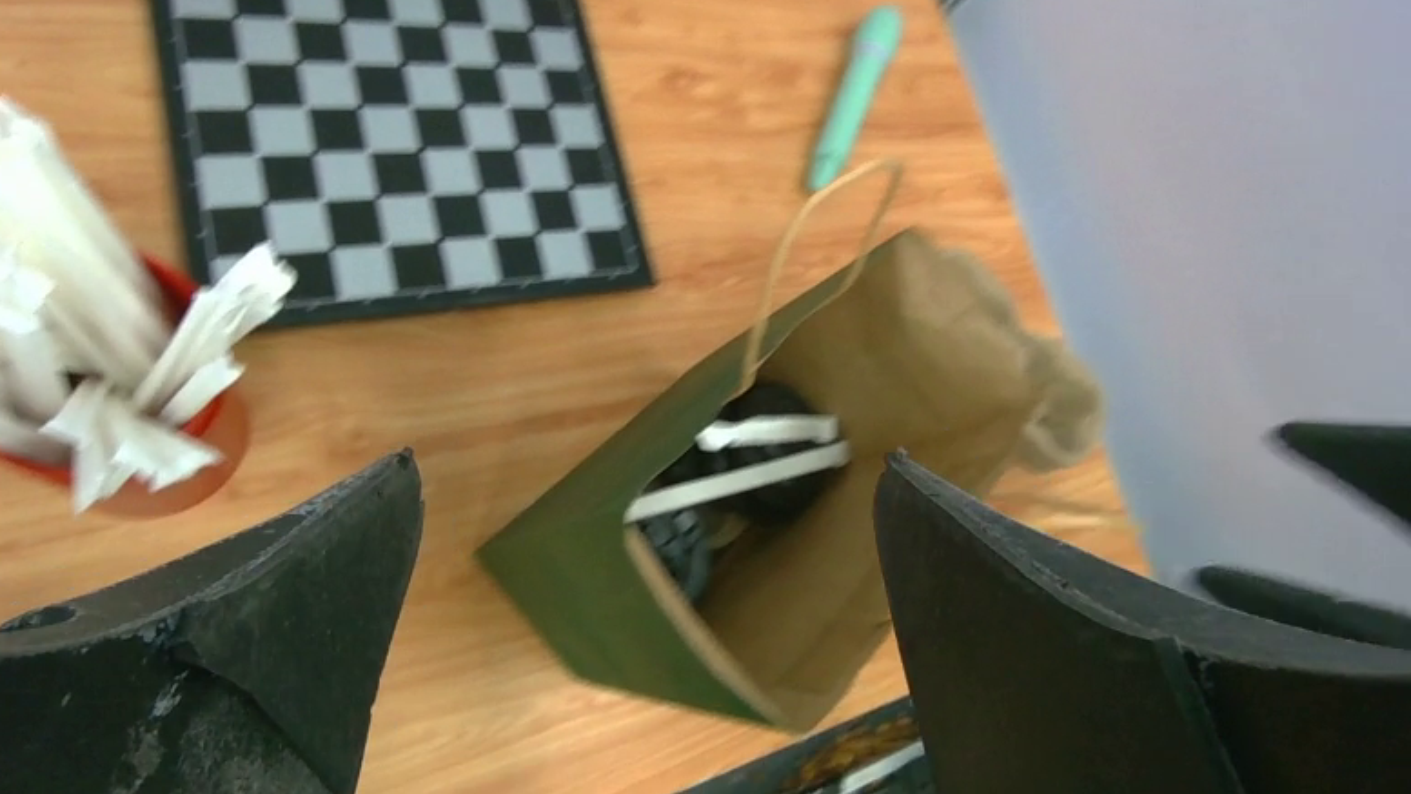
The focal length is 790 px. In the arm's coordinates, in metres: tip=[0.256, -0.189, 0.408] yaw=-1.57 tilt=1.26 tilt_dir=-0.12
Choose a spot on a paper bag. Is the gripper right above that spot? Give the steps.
Paper bag: pixel (899, 346)
Where the gripper would land: (417, 606)
Offset right in the image ≈ 0.217 m
Offset up in the image ≈ 0.132 m
Image right, in the arm's axes = (cos(yaw), sin(yaw)) = (cos(-1.57), sin(-1.57)) = (0.001, -1.000)
Image up, in the arm's axes = (-sin(yaw), cos(yaw)) = (1.000, 0.001)
Move = offset right * image right + offset up * image up = 0.217 * (0.001, -1.000) + 0.132 * (1.000, 0.001) = (0.132, -0.217) m
New position = tip + move = (0.256, -0.189) + (0.132, -0.217) = (0.388, -0.406) m
Length of the move = sqrt(0.132^2 + (-0.217)^2) = 0.254 m
Lined up (within 0.02 m)? 0.254 >= 0.02, so no
